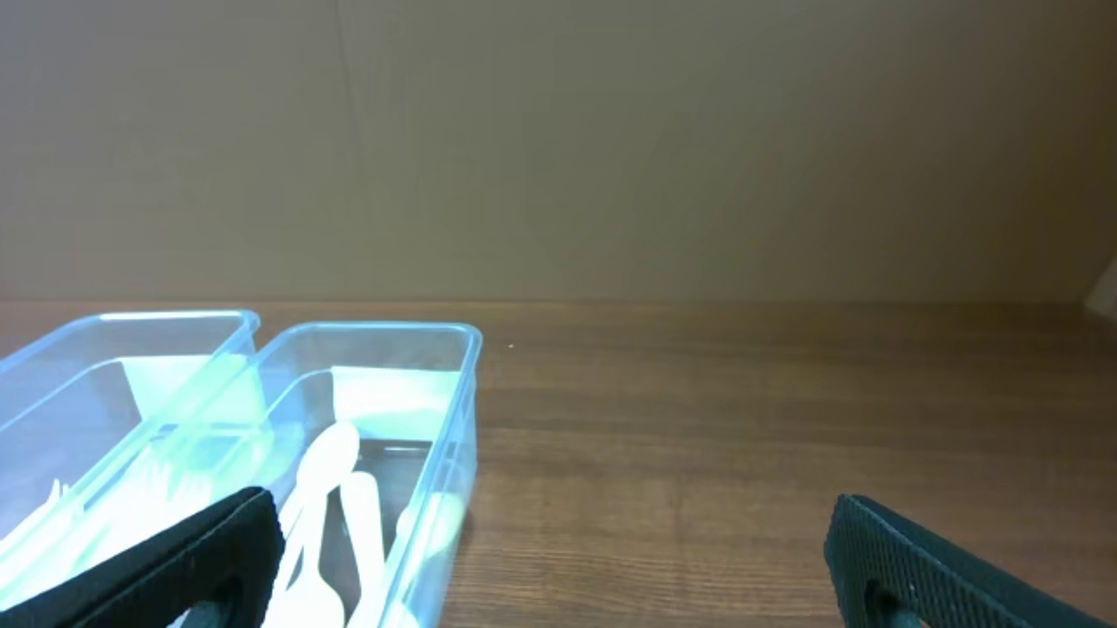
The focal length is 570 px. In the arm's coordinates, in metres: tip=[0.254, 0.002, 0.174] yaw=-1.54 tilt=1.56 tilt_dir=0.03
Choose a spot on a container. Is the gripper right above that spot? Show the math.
Container: at (117, 367)
Where the gripper would land: below the image
Gap right in the image ≈ -0.311 m
Gap up in the image ≈ 0.269 m
Image right, in the arm's axes = (cos(yaw), sin(yaw)) = (cos(-1.54), sin(-1.54)) = (0.031, -1.000)
Image up, in the arm's axes = (-sin(yaw), cos(yaw)) = (1.000, 0.031)
Move = gap right × image right + gap up × image up = -0.311 × (0.031, -1.000) + 0.269 × (1.000, 0.031) = (0.259, 0.319) m
New position = tip + move = (0.254, 0.002) + (0.259, 0.319) = (0.513, 0.321) m
Distance to move = √(0.259² + 0.319²) = 0.411 m
Lined up (within 0.02 m)? 0.411 ≥ 0.02, so no
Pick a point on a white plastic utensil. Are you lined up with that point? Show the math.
White plastic utensil: at (358, 487)
Where the gripper would land: below the image
Gap right in the image ≈ -0.122 m
Gap up in the image ≈ 0.196 m
Image right, in the arm's axes = (cos(yaw), sin(yaw)) = (cos(-1.54), sin(-1.54)) = (0.031, -1.000)
Image up, in the arm's axes = (-sin(yaw), cos(yaw)) = (1.000, 0.031)
Move = gap right × image right + gap up × image up = -0.122 × (0.031, -1.000) + 0.196 × (1.000, 0.031) = (0.192, 0.128) m
New position = tip + move = (0.254, 0.002) + (0.192, 0.128) = (0.446, 0.130) m
Distance to move = √(0.192² + 0.128²) = 0.231 m
Lined up (within 0.02 m)? 0.231 ≥ 0.02, so no
